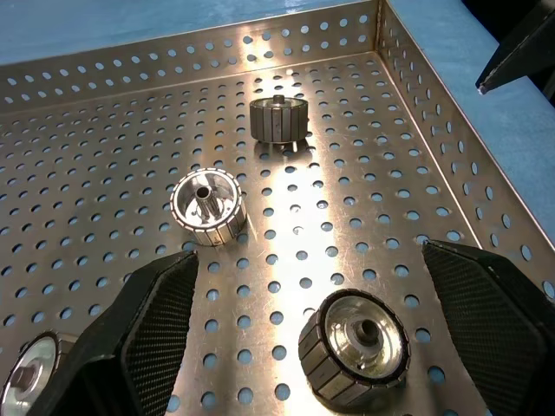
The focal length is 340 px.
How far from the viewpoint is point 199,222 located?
0.178m

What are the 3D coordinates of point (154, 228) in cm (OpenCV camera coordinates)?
(-7.2, 1.1, 20.0)

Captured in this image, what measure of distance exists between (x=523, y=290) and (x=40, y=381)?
15.8 cm

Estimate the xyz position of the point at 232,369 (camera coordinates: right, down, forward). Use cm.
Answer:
(-2.0, 6.9, 14.6)

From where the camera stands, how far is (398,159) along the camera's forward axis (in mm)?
207

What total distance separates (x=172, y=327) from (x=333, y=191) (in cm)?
13.8

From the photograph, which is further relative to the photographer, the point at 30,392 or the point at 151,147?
the point at 151,147

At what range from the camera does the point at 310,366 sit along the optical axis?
0.414 ft

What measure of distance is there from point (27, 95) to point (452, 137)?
0.323 meters

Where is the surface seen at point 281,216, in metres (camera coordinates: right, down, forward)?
(0.002, 0.004, 0.194)

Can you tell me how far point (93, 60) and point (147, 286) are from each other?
260 mm

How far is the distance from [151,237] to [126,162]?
0.242ft

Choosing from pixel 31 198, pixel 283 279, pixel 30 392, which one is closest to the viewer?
pixel 30 392

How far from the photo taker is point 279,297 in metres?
0.165

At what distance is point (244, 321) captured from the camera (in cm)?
15.9

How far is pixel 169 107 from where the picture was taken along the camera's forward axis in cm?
27.0

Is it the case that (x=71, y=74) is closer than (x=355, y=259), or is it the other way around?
(x=355, y=259)

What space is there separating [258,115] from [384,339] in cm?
15.1

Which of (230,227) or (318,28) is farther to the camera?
(318,28)

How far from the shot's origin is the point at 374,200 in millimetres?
193

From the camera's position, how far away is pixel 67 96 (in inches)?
11.13

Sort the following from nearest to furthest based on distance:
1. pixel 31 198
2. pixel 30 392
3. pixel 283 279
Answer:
pixel 30 392 < pixel 283 279 < pixel 31 198

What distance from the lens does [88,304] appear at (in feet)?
0.576
